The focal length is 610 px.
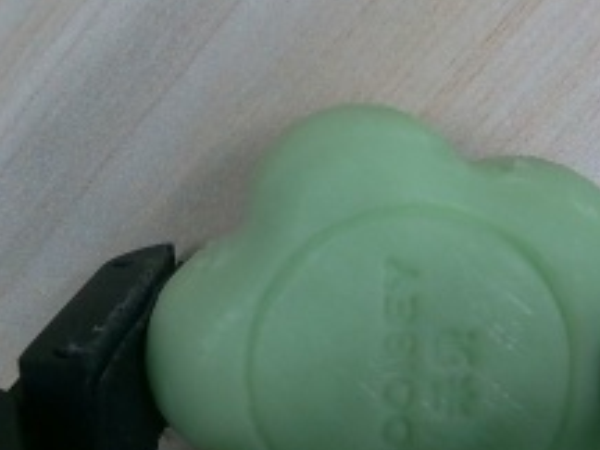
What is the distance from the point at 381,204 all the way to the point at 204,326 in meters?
0.024

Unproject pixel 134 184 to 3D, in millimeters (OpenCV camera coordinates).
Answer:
(-29, -7, 107)

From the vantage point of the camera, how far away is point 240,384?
6.6 cm

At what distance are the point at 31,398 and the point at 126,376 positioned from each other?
0.035 ft

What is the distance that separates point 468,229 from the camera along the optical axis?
0.065 m

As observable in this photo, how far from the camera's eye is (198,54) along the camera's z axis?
106 mm

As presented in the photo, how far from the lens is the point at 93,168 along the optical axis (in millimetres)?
107

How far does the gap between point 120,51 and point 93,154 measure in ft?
0.060

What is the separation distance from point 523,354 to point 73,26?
0.090 meters

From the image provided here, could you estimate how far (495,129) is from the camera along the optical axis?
105mm

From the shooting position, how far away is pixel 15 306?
0.355ft

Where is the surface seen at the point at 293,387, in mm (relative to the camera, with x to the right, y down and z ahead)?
(-1, 18, 66)

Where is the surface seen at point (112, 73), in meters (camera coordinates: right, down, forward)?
(-0.032, -0.026, 0.107)

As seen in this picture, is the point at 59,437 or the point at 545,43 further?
the point at 545,43

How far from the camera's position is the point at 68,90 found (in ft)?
0.351

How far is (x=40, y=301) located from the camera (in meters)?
0.108

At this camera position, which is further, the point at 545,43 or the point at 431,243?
the point at 545,43

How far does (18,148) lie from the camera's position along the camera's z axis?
0.352 ft

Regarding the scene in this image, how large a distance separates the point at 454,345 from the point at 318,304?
0.051 feet

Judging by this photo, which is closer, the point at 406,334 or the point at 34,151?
the point at 406,334

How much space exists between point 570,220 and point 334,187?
1.06 inches
